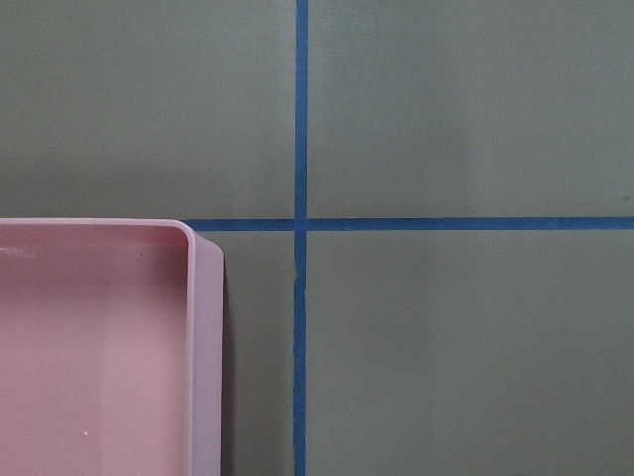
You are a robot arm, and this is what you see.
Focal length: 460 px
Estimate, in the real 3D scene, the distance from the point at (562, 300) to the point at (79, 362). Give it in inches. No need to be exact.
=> Approximately 16 inches.
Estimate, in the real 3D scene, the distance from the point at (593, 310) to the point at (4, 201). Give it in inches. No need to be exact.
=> Approximately 20 inches.
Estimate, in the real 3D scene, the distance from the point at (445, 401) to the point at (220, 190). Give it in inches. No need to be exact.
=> Approximately 10 inches.
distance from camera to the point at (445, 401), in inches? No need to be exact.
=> Approximately 14 inches.
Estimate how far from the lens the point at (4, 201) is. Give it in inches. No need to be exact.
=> Approximately 16 inches.
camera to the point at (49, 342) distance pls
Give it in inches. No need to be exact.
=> Approximately 15 inches.
